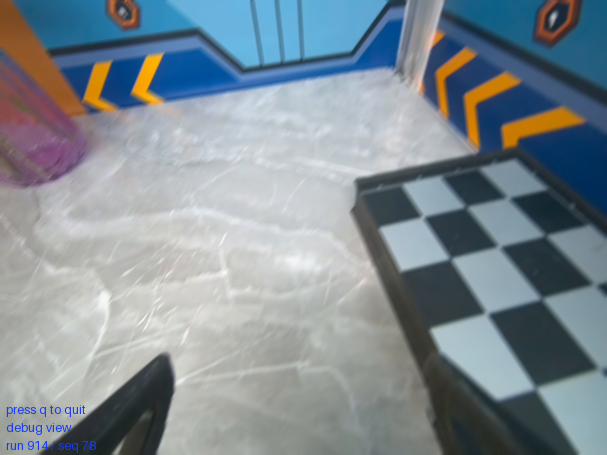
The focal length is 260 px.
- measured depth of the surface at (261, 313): 7.8 in
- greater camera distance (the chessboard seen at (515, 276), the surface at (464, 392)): The chessboard seen at (515, 276)
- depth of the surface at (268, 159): 12.2 in
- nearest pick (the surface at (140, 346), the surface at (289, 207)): The surface at (140, 346)
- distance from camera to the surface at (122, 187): 11.6 in
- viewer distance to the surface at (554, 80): 10.2 in
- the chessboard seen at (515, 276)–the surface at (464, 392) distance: 4.9 in
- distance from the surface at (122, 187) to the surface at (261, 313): 9.0 in
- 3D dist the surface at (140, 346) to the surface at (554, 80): 17.2 in
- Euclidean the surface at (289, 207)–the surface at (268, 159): 3.2 in
